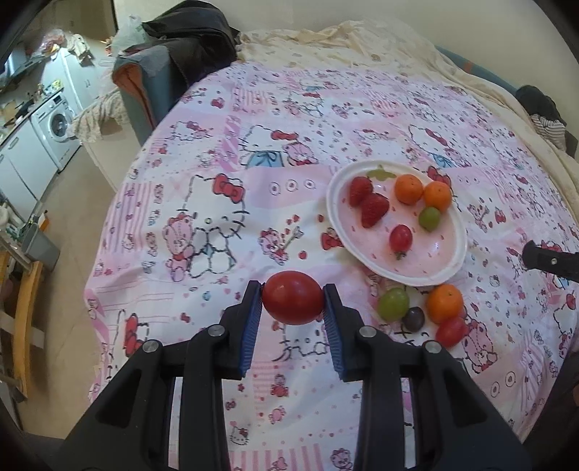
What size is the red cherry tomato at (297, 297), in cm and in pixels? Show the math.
True size ≈ 3.1 cm
Edges: (262, 297), (323, 297)
Apparent size = 323 - 262 = 61 px
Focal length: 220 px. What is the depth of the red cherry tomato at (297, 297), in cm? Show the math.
Depth = focal length * true size / apparent size = 220 * 3.1 / 61 = 11.2 cm
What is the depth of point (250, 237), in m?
0.249
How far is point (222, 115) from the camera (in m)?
0.357
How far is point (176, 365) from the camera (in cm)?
6.2
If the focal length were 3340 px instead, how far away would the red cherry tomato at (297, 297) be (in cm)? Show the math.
Depth = focal length * true size / apparent size = 3340 * 3.1 / 61 = 169.7 cm
